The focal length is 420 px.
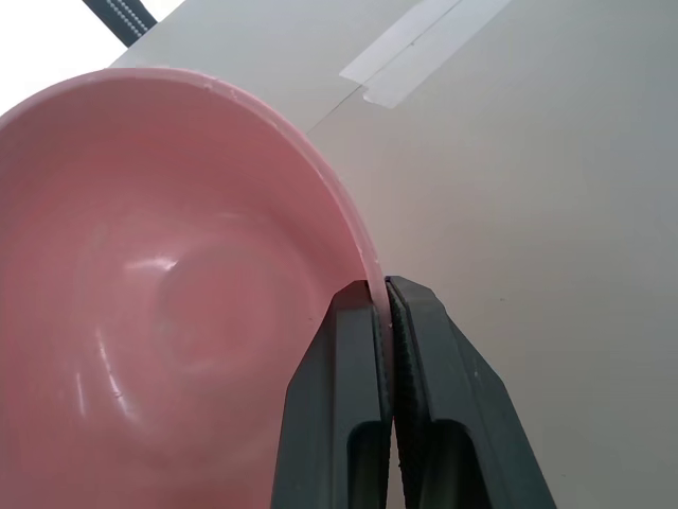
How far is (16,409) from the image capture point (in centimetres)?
13.2

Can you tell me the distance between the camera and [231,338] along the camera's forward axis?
0.136 m

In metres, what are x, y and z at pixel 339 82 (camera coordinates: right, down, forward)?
(0.000, -0.114, 0.271)

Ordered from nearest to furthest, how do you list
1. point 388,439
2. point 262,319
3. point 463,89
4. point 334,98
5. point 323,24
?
1. point 388,439
2. point 262,319
3. point 463,89
4. point 334,98
5. point 323,24

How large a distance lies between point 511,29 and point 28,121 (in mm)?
222

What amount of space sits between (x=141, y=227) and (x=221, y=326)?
43 millimetres

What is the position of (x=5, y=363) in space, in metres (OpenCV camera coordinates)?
(-0.108, 0.035, 0.133)

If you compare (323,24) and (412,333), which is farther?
(323,24)

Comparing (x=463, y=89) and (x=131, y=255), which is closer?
(x=131, y=255)

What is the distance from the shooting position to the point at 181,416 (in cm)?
13.7

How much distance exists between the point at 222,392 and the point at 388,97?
18.3 centimetres

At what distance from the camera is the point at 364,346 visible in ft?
0.224

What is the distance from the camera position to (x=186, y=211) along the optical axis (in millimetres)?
134

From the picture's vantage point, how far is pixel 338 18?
12.62 inches

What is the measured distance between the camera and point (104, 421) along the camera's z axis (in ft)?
0.455

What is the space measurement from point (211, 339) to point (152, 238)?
40 mm

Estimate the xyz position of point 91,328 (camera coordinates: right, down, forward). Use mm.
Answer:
(-86, 25, 143)

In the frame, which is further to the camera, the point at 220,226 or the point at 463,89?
the point at 463,89

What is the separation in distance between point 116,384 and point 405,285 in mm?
114

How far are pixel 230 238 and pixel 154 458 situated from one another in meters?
0.077

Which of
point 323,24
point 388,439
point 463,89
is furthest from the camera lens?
point 323,24

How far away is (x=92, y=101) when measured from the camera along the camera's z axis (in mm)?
97

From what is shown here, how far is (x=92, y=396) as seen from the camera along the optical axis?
0.460 feet
